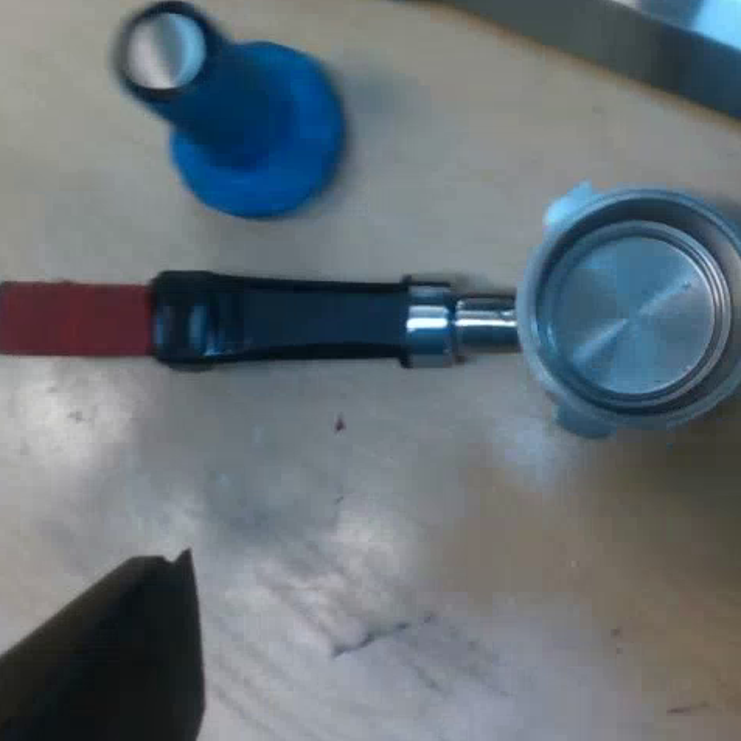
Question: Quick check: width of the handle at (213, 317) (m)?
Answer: 0.021 metres

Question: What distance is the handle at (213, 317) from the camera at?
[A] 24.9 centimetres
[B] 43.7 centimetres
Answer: [A]

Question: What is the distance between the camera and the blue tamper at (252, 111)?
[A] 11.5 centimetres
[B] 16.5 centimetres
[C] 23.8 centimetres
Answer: [C]

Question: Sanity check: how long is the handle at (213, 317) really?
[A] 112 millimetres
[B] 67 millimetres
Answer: [B]

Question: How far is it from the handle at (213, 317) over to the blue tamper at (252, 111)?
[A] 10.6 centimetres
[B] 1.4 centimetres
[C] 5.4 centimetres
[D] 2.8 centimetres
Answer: [C]

